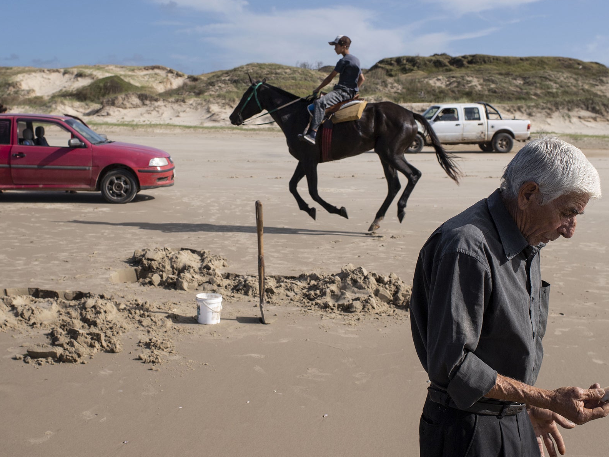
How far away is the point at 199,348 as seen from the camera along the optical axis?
541 centimetres

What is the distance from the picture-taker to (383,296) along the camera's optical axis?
6.62m

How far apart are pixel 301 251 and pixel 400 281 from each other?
2.31 meters

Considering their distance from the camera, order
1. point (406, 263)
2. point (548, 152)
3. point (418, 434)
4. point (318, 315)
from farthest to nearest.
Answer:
point (406, 263) → point (318, 315) → point (418, 434) → point (548, 152)

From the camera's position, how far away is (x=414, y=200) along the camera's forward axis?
1346 cm

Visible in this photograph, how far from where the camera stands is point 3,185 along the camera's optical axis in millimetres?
12757

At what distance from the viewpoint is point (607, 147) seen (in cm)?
2891

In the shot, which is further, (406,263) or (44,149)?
(44,149)

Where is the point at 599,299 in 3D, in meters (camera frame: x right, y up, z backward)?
(3.06, -0.74, -6.69)

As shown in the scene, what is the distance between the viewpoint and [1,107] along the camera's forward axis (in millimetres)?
19505

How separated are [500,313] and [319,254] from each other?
21.8 feet

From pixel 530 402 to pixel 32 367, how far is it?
13.3ft

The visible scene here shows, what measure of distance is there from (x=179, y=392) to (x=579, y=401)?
314cm

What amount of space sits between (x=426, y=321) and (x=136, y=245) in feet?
24.1

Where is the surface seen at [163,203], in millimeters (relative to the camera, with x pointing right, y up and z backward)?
(-2824, 497, -12920)

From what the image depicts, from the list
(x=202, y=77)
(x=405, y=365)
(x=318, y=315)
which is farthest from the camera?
(x=202, y=77)

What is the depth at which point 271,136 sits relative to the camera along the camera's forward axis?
32693 mm

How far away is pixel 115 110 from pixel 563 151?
47327mm

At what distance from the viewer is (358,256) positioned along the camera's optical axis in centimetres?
862

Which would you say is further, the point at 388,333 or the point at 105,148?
the point at 105,148

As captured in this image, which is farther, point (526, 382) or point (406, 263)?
point (406, 263)

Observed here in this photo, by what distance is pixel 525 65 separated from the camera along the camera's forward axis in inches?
2708

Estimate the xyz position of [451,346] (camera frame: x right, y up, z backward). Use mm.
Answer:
(462, -368, -2031)
